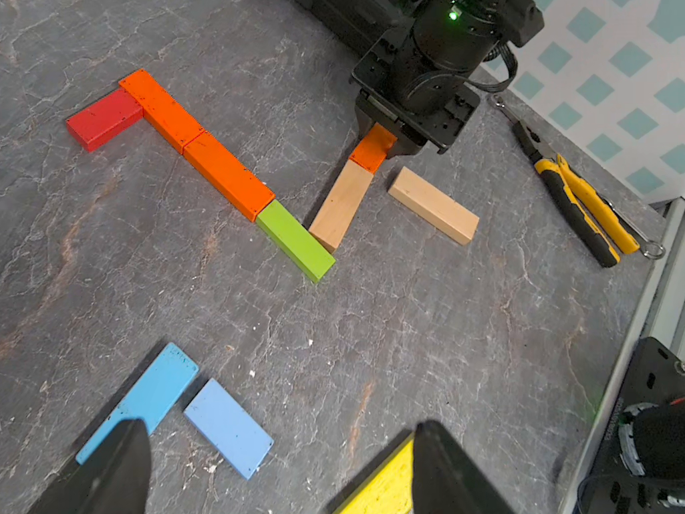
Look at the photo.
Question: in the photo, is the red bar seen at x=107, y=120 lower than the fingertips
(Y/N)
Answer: N

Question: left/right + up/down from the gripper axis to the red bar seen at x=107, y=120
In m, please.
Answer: left 0.152 m / down 0.039 m

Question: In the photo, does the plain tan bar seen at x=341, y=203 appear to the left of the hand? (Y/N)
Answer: N

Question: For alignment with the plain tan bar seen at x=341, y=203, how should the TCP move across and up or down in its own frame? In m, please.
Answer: right 0.060 m / down 0.108 m

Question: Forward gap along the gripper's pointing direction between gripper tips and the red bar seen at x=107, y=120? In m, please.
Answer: approximately 0.322 m

